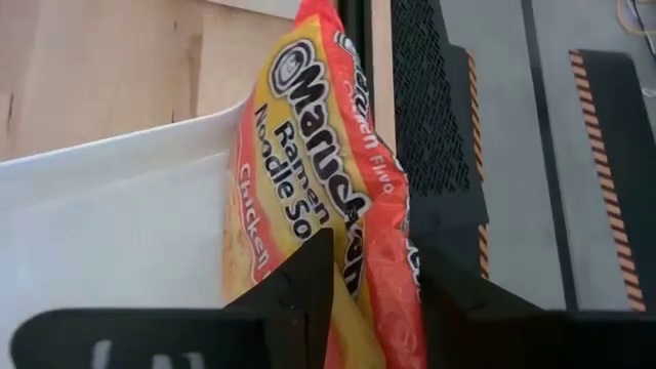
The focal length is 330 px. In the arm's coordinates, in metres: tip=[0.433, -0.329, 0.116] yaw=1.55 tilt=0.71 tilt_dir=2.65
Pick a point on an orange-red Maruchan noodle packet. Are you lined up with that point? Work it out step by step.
Orange-red Maruchan noodle packet: at (328, 174)
Where the gripper would land if lowered vertically: (287, 257)
Error right in the picture ≈ -0.015 m, ignoring height (the point only appears right of the landing spot because of the viewpoint)
Error up in the picture ≈ 0.021 m
Picture right, in the arm's axes = (cos(yaw), sin(yaw)) = (cos(1.55), sin(1.55)) = (0.021, 1.000)
Picture up, in the arm's axes = (-sin(yaw), cos(yaw)) = (-1.000, 0.021)
Move = error right * picture right + error up * picture up = -0.015 * (0.021, 1.000) + 0.021 * (-1.000, 0.021) = (-0.021, -0.015) m
Goal = tip + move = (0.433, -0.329) + (-0.021, -0.015) = (0.412, -0.344) m
Length of the move = sqrt((-0.021)^2 + (-0.015)^2) = 0.026 m
Lined up (within 0.02 m)? 0.026 >= 0.02, so no
